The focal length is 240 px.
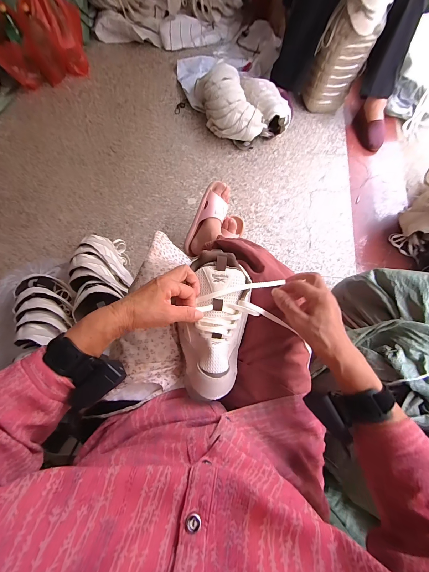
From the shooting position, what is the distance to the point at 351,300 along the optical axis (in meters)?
0.708

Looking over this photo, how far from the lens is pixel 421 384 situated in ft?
1.731

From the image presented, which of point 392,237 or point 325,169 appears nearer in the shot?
point 392,237

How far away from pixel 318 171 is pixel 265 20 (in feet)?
3.168

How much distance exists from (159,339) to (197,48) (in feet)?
5.235

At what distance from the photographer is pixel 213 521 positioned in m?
0.188

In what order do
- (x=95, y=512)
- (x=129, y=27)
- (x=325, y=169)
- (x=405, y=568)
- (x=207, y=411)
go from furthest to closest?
(x=129, y=27)
(x=325, y=169)
(x=207, y=411)
(x=405, y=568)
(x=95, y=512)

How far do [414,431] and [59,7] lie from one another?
6.039ft

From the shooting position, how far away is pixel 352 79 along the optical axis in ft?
3.680

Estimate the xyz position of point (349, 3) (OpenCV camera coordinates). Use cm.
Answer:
(42.7, -90.2, 90.8)

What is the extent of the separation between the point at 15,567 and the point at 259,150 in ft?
4.267

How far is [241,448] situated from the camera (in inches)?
11.24

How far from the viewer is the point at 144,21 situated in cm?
138.2

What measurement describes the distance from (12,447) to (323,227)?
1.078m

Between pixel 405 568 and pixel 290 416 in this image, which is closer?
pixel 405 568

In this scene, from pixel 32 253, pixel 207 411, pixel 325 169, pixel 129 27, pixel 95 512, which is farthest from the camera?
pixel 129 27

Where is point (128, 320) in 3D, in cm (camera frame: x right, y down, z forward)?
(-11.0, 4.6, 29.7)

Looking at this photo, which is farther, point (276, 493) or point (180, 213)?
point (180, 213)

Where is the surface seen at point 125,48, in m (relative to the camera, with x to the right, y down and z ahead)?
(-0.487, -1.248, 1.387)

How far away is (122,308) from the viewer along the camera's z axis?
0.298 meters

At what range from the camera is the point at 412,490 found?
0.832ft

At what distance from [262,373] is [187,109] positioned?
1274 millimetres

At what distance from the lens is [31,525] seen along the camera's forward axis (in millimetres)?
158
